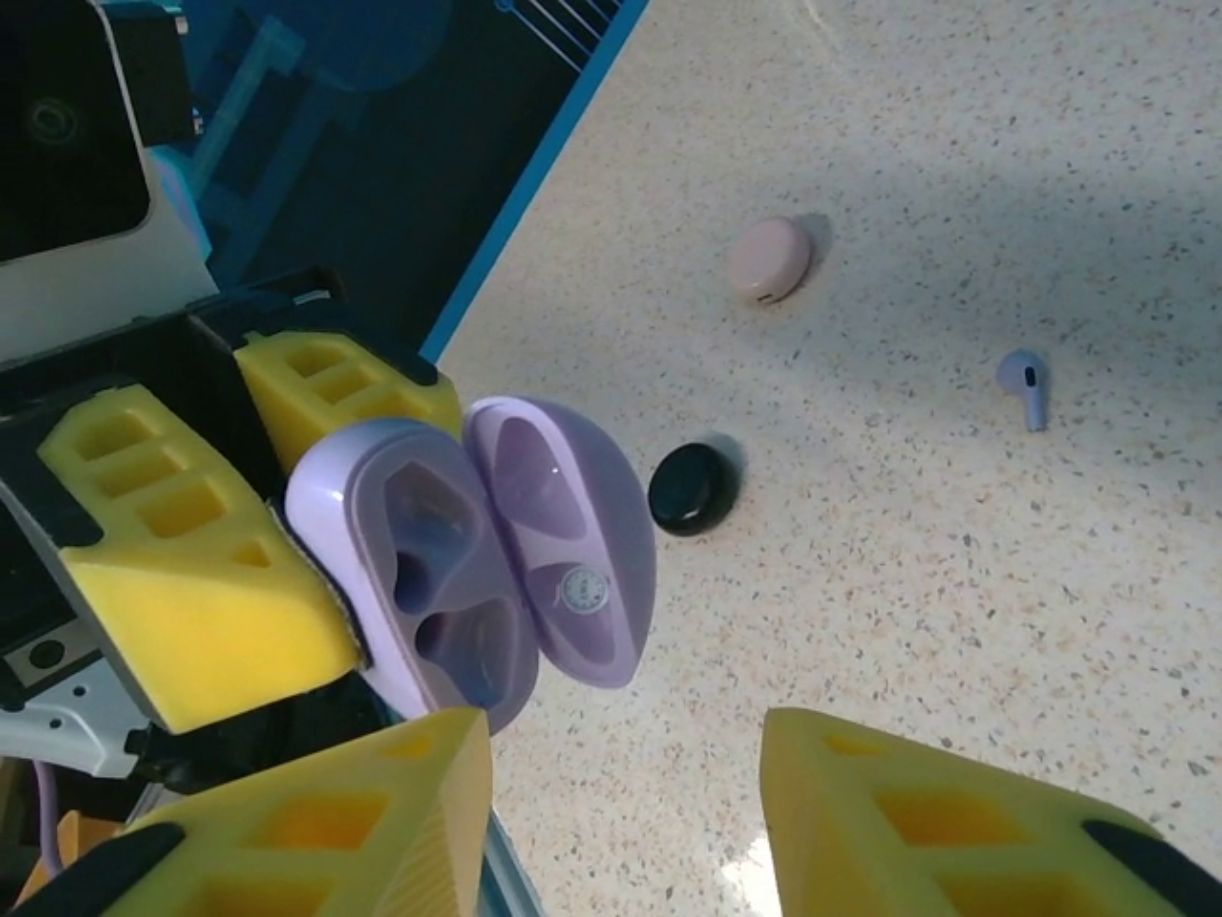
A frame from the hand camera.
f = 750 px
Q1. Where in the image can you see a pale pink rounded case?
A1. 774,258

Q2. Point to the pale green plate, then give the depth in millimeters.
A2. This photo doesn't show any pale green plate.

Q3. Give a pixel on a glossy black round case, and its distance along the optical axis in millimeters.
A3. 692,488, 371 millimetres

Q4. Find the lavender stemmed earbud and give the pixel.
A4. 1026,388

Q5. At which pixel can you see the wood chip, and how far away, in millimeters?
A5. I'd need a view that shows the wood chip, and this one doesn't.

